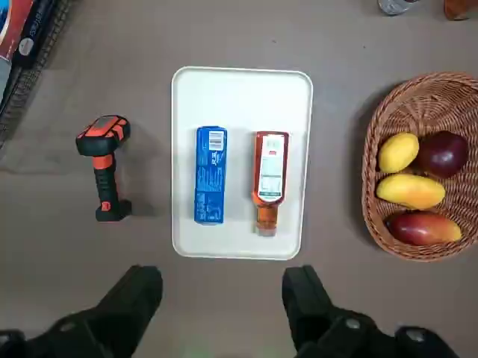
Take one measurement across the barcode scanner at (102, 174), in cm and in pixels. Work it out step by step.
Real size: about 19.3 cm
Edges: (102, 116), (103, 221)
Size in pixels = sqrt((103 - 102)^2 + (221 - 116)^2) = 105 px
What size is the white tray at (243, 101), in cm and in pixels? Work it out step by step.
Real size: about 37.7 cm
Edges: (236, 257), (242, 69)
Size in pixels = sqrt((242 - 236)^2 + (257 - 69)^2) = 188 px
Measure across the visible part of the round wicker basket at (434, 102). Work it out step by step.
Real size: about 33.6 cm
Edges: (419, 77), (419, 260)
Size in pixels = 260 - 77 = 183 px
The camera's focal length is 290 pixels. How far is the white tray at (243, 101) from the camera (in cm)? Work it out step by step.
Depth = focal length * real size / size in pixels = 290 * 37.7 / 188 = 58.2 cm
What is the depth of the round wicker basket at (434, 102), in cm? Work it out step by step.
Depth = focal length * real size / size in pixels = 290 * 33.6 / 183 = 53.2 cm
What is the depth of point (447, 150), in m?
0.504
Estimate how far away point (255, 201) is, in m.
0.540
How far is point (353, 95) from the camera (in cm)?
54.9
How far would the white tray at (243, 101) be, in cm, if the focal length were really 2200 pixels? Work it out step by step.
Depth = focal length * real size / size in pixels = 2200 * 37.7 / 188 = 441.2 cm
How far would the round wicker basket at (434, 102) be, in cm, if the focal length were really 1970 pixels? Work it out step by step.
Depth = focal length * real size / size in pixels = 1970 * 33.6 / 183 = 361.7 cm
